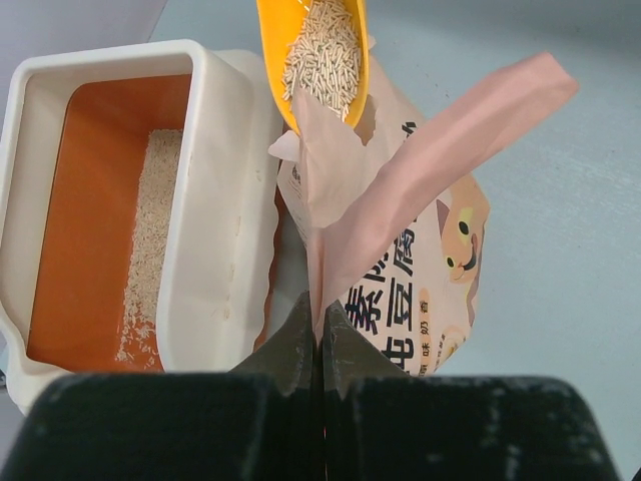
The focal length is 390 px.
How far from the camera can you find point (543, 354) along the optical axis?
1.092ft

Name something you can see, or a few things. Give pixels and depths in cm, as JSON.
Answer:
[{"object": "scoop", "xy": [321, 55], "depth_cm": 20.0}]

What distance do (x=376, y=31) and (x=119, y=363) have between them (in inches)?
19.66

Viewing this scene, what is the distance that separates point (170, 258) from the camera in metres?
0.279

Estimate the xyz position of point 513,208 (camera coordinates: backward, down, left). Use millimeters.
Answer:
(-351, -31, -171)

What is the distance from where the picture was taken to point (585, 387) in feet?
1.047

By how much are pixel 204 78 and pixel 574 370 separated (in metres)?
0.375

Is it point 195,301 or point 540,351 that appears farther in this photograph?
point 540,351

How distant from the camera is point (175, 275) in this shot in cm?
27.9

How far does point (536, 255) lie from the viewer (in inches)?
13.44

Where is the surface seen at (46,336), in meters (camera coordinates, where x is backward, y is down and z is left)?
(-0.428, 0.102, 0.306)

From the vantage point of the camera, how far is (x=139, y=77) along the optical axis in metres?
0.373

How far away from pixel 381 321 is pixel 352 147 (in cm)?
8.7

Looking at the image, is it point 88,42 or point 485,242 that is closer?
point 485,242

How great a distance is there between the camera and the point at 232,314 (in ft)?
1.057

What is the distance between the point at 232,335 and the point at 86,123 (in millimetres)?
314

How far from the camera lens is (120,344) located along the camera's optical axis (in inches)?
19.68
